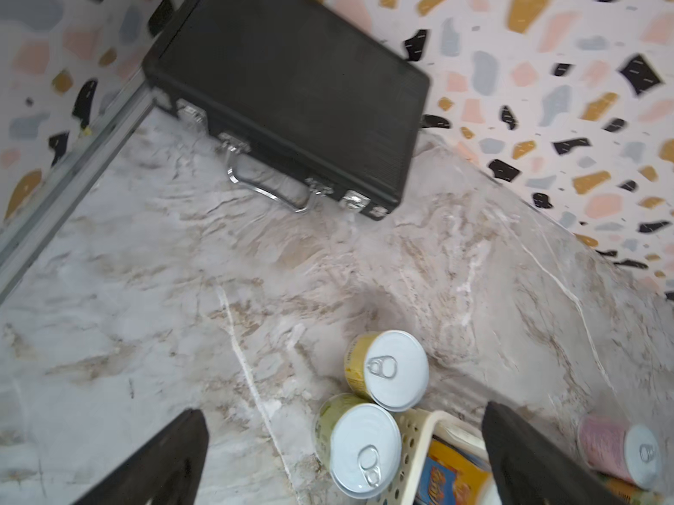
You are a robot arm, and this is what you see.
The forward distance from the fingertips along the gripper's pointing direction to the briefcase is 30.5cm.
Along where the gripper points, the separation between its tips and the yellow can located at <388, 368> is 15.4cm.
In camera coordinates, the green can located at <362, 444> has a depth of 27.0cm.
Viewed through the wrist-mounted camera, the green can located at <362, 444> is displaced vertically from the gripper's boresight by 18.0cm down.
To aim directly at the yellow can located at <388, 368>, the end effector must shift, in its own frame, down.
